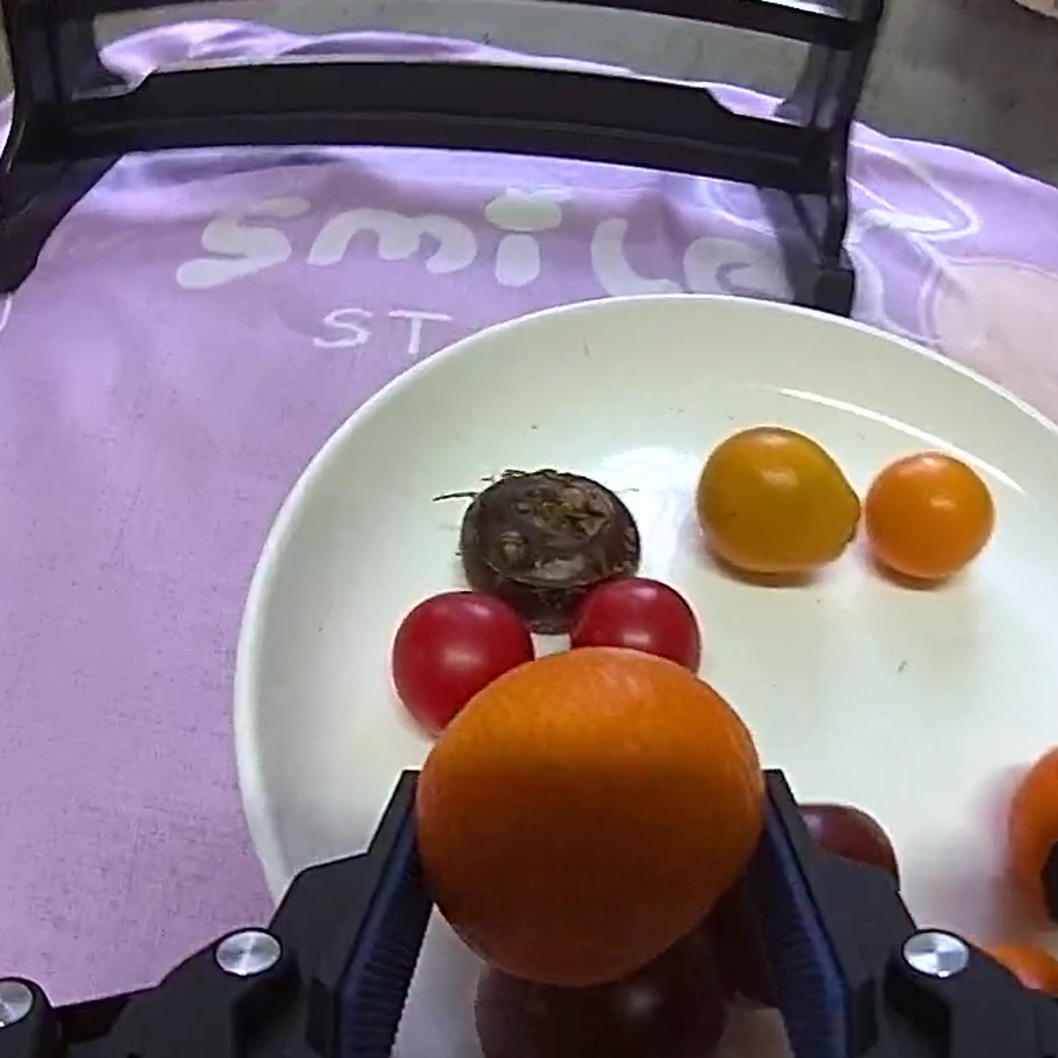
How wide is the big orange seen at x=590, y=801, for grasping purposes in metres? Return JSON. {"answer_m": 0.043}
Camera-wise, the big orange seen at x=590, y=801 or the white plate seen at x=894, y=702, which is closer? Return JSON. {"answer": "big orange"}
